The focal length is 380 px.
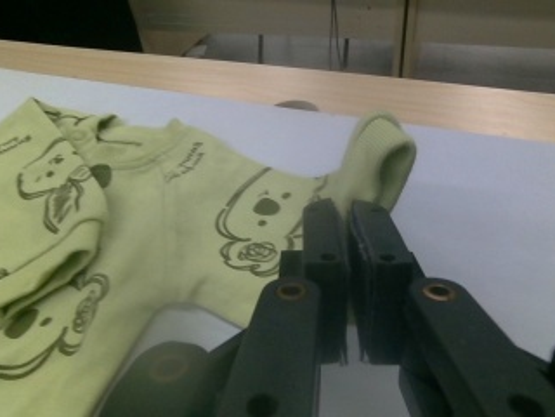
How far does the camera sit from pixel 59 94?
0.37 m

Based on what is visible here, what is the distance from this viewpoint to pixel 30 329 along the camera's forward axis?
192mm

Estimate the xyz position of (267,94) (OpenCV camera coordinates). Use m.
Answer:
(-0.008, -0.109, 0.363)

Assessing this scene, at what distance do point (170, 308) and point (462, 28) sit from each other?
1317mm

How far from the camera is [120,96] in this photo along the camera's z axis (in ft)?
1.16

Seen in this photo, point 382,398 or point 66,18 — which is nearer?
point 382,398

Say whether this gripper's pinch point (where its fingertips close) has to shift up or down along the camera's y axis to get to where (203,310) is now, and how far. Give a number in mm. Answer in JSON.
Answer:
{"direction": "down", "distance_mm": 43}

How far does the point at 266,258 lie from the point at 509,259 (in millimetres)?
122

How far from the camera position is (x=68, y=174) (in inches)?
10.11

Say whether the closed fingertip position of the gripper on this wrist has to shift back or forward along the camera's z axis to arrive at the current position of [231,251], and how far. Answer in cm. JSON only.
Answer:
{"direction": "forward", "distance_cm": 9.5}

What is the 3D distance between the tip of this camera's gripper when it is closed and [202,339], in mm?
100

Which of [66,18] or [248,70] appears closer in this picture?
[248,70]

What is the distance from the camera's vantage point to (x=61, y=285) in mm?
207

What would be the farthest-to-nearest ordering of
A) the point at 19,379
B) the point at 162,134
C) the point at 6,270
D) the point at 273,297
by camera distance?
the point at 162,134
the point at 6,270
the point at 19,379
the point at 273,297

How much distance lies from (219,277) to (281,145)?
0.11m

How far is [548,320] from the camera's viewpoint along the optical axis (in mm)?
154

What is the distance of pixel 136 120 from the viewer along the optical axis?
320mm

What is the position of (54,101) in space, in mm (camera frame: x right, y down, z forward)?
(-204, -98, 362)

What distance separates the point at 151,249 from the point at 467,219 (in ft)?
0.56

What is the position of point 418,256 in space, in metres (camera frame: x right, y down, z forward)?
(0.072, 0.024, 0.187)

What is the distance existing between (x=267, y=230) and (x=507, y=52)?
1.80m

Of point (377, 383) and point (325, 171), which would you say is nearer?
point (377, 383)

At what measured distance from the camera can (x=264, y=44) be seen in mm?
1885

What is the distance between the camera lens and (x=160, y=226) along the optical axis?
0.22m

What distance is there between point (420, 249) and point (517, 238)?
0.165 feet

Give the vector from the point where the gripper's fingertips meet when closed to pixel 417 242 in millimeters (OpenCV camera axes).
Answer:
(56, 12, 82)

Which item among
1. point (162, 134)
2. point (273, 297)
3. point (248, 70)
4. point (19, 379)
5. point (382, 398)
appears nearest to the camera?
point (273, 297)
